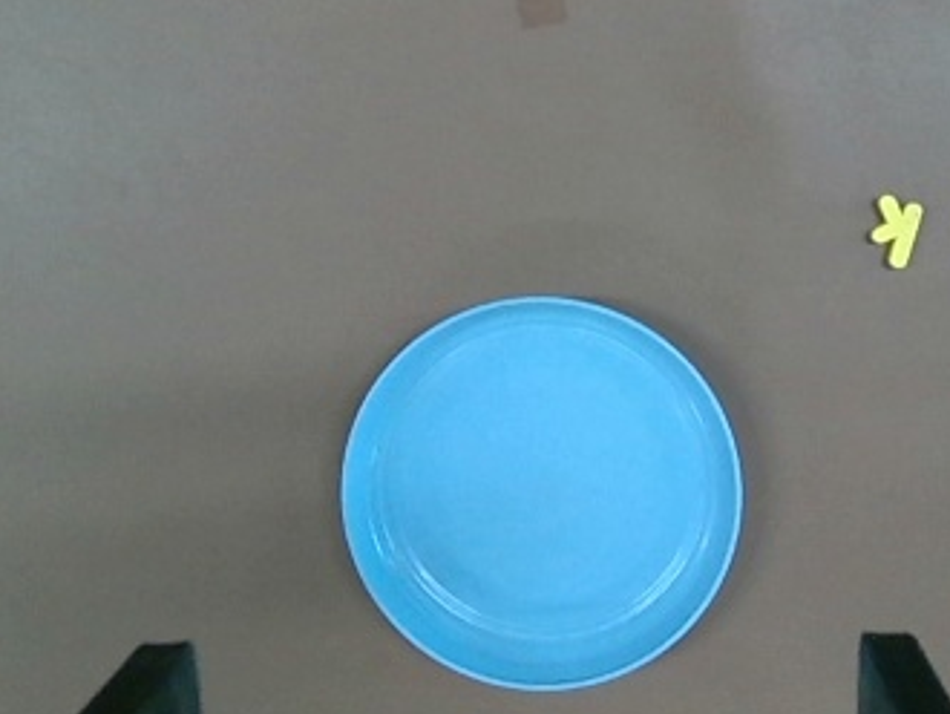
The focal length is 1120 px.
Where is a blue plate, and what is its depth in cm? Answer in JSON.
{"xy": [542, 485], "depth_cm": 56.6}
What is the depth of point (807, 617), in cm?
57.4
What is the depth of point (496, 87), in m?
0.559
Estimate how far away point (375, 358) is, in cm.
56.9
